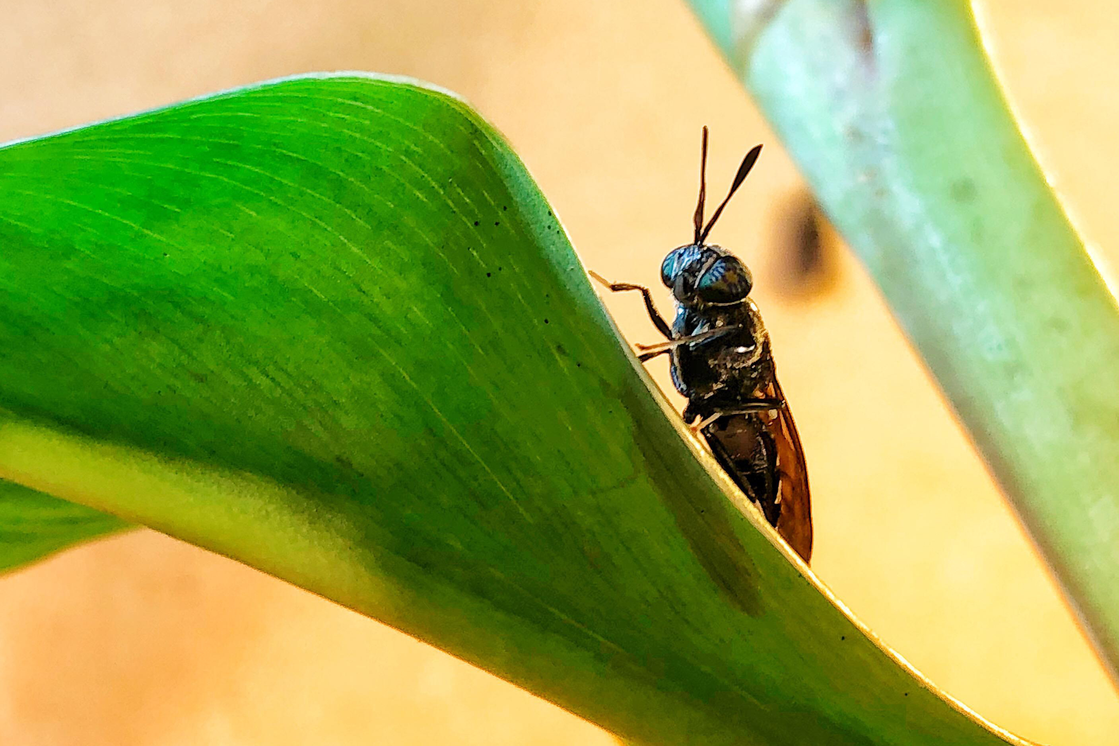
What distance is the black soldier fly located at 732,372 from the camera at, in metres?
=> It's about 0.046 m away.
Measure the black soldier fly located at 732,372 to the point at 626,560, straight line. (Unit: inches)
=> They're about 1.1 in apart.
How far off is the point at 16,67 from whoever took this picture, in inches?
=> I'd say 2.3 in.
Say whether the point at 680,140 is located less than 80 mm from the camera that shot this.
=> Yes
